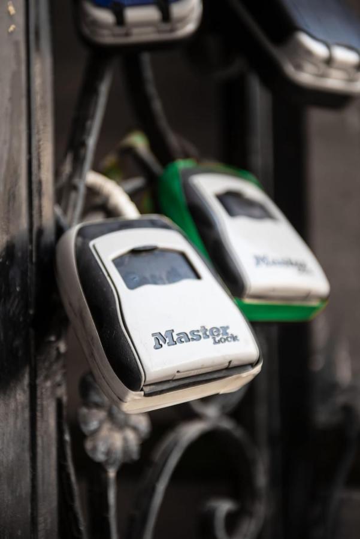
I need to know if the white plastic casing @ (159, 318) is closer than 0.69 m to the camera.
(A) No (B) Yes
(B)
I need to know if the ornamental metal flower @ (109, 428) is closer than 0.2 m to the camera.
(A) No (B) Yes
(A)
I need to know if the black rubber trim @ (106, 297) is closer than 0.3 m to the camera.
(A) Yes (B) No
(B)
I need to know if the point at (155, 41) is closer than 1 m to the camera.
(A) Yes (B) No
(A)
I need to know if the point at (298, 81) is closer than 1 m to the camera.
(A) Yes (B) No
(A)
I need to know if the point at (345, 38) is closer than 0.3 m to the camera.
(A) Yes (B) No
(B)
